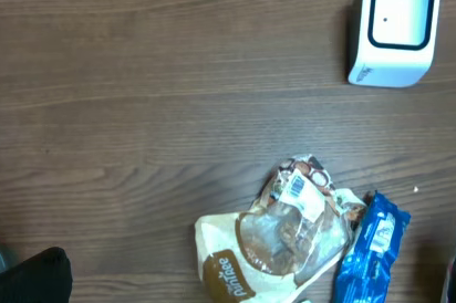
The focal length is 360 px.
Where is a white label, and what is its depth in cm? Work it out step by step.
Location: (301, 195)
Endpoints: (287, 184), (323, 209)
Span in the image = √((323 − 287)² + (209 − 184)²) = 44 px
True span ≈ 4.9 cm
Distance = focal length × true span / span in the image = 360 × 4.9 / 44 = 40.1 cm
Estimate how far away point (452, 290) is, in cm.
7.8
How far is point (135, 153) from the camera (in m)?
0.441
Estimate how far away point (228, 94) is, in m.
0.461
